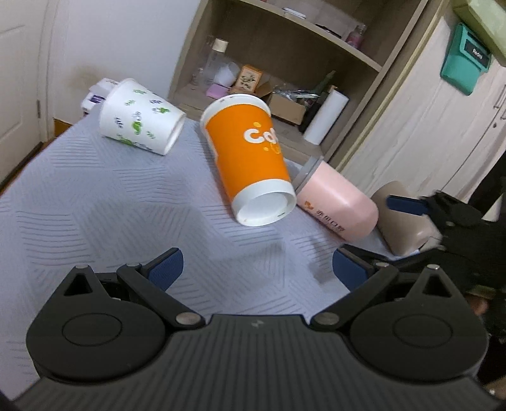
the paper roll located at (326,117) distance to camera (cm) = 64
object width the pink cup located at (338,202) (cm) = 6
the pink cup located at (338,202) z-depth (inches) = 10
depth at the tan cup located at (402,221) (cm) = 30
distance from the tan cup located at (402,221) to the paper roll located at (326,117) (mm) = 437
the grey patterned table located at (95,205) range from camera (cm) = 17
